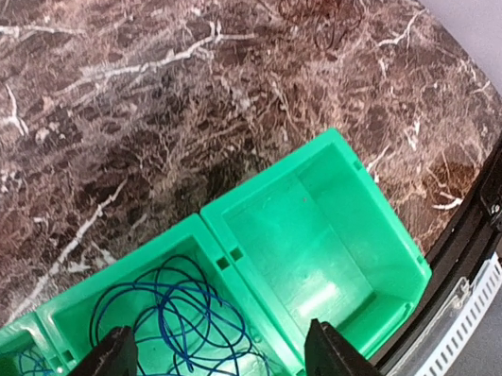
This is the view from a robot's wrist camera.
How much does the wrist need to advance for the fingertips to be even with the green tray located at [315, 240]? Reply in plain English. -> 166 millimetres along the approach axis.
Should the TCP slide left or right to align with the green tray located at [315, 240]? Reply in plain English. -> Right, judging by the image.
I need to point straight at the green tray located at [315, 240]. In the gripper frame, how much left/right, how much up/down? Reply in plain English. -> It's 87 millimetres right and 82 millimetres down.
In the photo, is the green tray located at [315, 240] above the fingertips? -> Yes.
